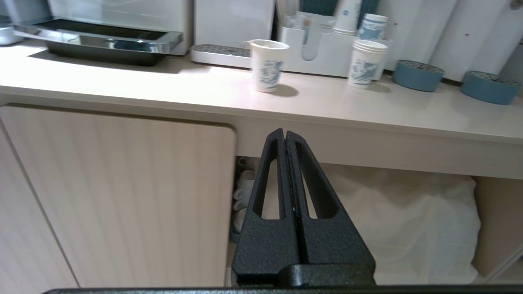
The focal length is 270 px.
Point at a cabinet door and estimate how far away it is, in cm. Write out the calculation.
Position in the image: (122, 192)
Opposite edges: (37, 195), (228, 211)
Size in the image = √((228 - 37)² + (211 - 195)²) = 192 px
Actual size ≈ 40.3 cm
Depth = focal length · actual size / size in the image = 270 · 40.3 / 192 = 56.7 cm
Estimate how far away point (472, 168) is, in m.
0.570
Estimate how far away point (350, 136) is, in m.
0.512
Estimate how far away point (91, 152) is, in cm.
50.2
